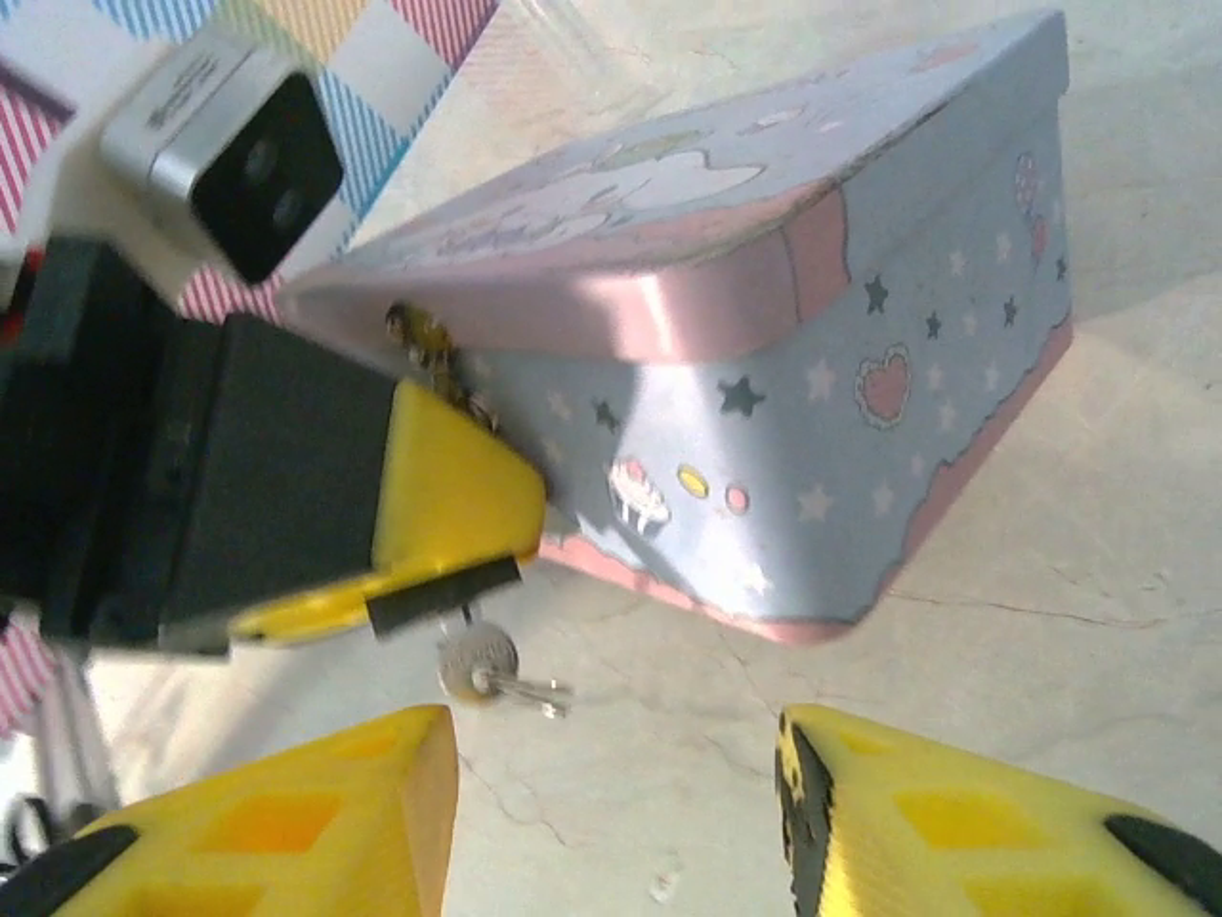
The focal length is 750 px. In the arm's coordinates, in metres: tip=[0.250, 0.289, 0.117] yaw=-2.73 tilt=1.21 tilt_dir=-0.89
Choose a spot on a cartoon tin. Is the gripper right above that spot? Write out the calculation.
Cartoon tin: at (821, 383)
Spot straight below the gripper: (908, 867)
Error right in the picture ≈ 0.034 m (as if seen from straight overhead; perspective puts the point's pixel left of the landing spot)
Error up in the picture ≈ 0.050 m
Picture right, in the arm's axes = (cos(yaw), sin(yaw)) = (cos(-2.73), sin(-2.73)) = (-0.916, -0.400)
Picture up, in the arm's axes = (-sin(yaw), cos(yaw)) = (0.400, -0.916)
Move = error right * picture right + error up * picture up = 0.034 * (-0.916, -0.400) + 0.050 * (0.400, -0.916) = (-0.011, -0.059) m
Target = tip + move = (0.250, 0.289) + (-0.011, -0.059) = (0.239, 0.230) m
Length of the move = sqrt((-0.011)^2 + (-0.059)^2) = 0.060 m
Lined up (within 0.02 m)? 0.060 >= 0.02, so no
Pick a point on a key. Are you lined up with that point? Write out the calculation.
Key: at (487, 669)
Spot straight below the gripper: (908, 867)
Error right in the picture ≈ -0.053 m
Error up in the picture ≈ 0.033 m
Picture right, in the arm's axes = (cos(yaw), sin(yaw)) = (cos(-2.73), sin(-2.73)) = (-0.916, -0.400)
Picture up, in the arm's axes = (-sin(yaw), cos(yaw)) = (0.400, -0.916)
Move = error right * picture right + error up * picture up = -0.053 * (-0.916, -0.400) + 0.033 * (0.400, -0.916) = (0.062, -0.009) m
Target = tip + move = (0.250, 0.289) + (0.062, -0.009) = (0.312, 0.280) m
Length of the move = sqrt(0.062^2 + (-0.009)^2) = 0.063 m
Lined up (within 0.02 m)? 0.063 >= 0.02, so no
